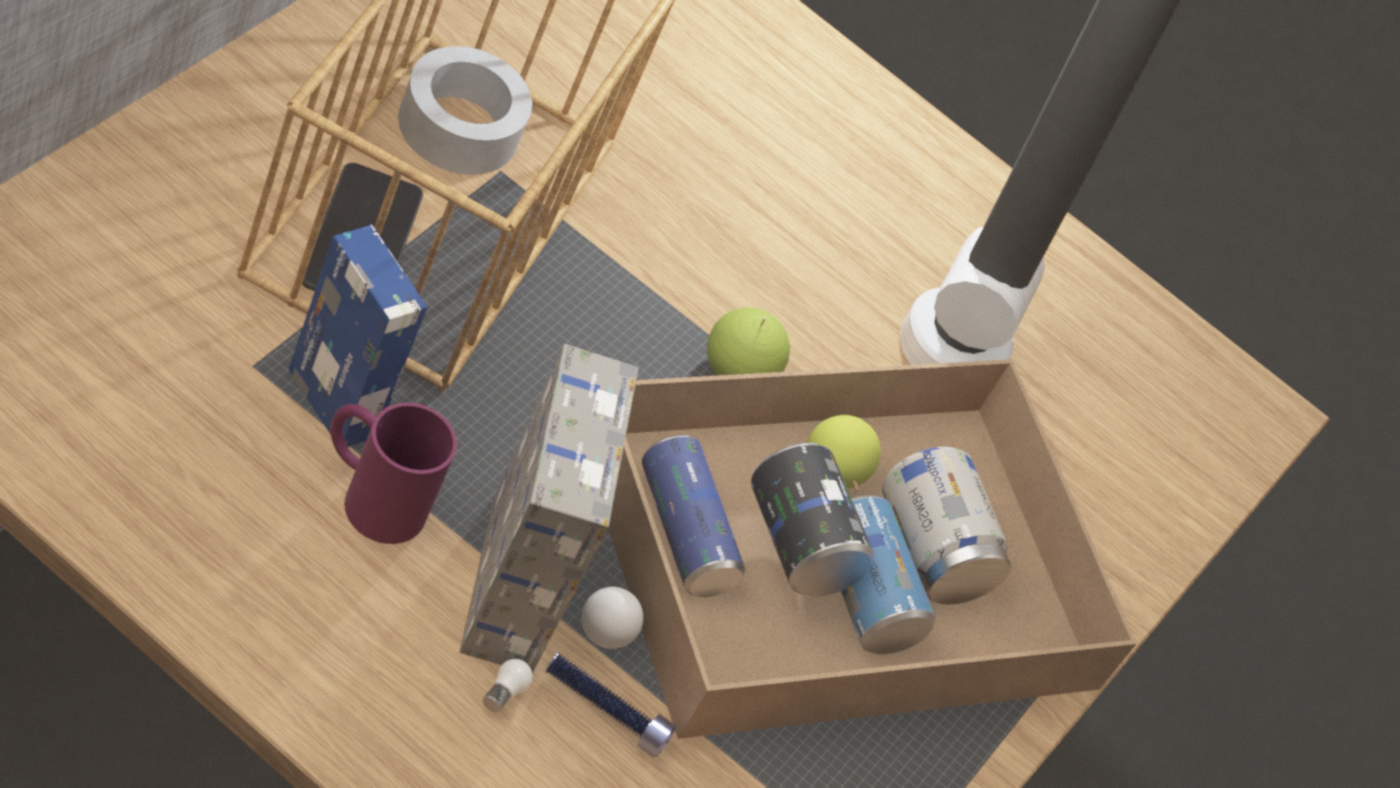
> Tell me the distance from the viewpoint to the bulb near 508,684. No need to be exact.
Its depth is about 2.2 meters.
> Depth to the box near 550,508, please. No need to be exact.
It's 2.1 meters away.
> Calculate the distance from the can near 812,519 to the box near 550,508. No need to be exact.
Estimated: 0.3 meters.
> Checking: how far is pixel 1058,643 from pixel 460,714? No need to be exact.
Approximately 0.5 meters.
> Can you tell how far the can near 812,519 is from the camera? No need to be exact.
It's 2.3 meters away.
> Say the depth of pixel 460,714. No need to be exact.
It's roughly 2.2 meters from the lens.
